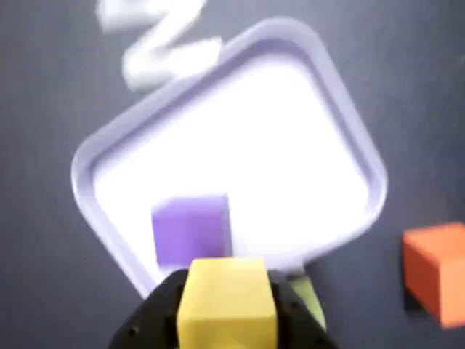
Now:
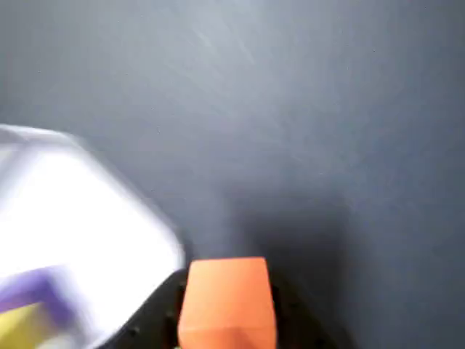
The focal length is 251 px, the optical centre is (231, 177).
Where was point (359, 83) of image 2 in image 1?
out of view
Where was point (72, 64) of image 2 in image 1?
out of view
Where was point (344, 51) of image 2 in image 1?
out of view
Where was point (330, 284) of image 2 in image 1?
out of view
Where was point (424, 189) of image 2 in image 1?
out of view
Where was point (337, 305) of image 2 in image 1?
out of view
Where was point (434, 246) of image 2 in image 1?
out of view
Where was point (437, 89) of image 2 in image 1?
out of view
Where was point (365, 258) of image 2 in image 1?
out of view
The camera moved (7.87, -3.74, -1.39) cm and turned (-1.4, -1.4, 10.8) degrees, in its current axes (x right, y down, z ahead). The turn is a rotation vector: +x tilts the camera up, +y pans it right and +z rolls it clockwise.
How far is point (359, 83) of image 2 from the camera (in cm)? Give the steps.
Match in image 1: out of view, so can't triangulate
Estimated depth ≈ 10.5 cm
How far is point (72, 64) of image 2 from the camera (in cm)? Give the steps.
Match in image 1: out of view, so can't triangulate
Estimated depth ≈ 10.7 cm
